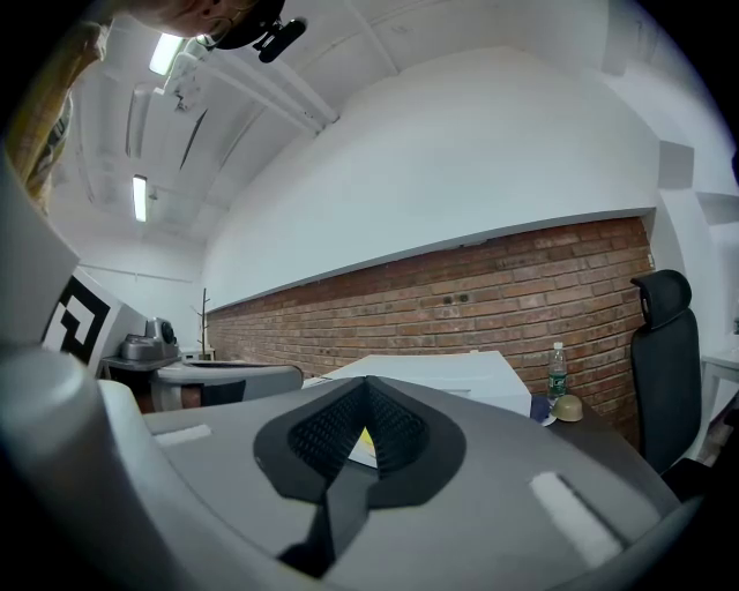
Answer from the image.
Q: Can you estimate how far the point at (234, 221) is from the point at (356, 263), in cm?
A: 229.9 centimeters
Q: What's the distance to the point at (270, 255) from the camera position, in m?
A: 1.269 meters
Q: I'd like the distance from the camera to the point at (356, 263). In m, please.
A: 0.830 meters
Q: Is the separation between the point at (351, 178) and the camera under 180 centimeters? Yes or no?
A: Yes
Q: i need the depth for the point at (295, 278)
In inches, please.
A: 42.0 inches
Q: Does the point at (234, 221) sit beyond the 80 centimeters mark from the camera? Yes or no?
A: Yes
